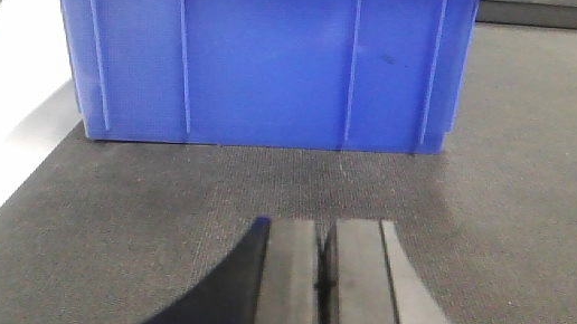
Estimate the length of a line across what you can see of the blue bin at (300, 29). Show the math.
Real span ≈ 32.3 cm
Edge pixels: (62, 19), (471, 37)
Span in pixels = √((471 - 62)² + (37 - 19)²) = 409 px
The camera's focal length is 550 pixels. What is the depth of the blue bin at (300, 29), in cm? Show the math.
Depth = focal length × real span / span in pixels = 550 × 32.3 / 409 = 43.4 cm
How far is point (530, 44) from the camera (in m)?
0.931
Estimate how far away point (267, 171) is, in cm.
44.4
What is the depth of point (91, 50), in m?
0.426
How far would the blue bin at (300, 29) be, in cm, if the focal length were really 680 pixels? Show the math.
Depth = focal length × real span / span in pixels = 680 × 32.3 / 409 = 53.7 cm
